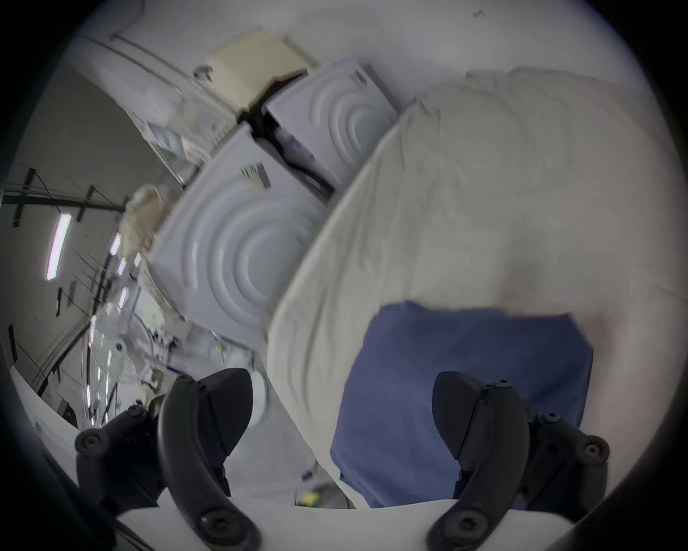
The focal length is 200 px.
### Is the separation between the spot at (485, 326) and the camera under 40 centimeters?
yes

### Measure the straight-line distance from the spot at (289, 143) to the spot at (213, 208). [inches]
approx. 13.3 inches

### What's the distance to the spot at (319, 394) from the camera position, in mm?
approx. 251 millimeters

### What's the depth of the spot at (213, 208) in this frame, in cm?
approx. 47.9 centimeters

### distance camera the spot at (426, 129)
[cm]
approx. 38.5 centimeters

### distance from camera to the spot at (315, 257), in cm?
approx. 42.2 centimeters

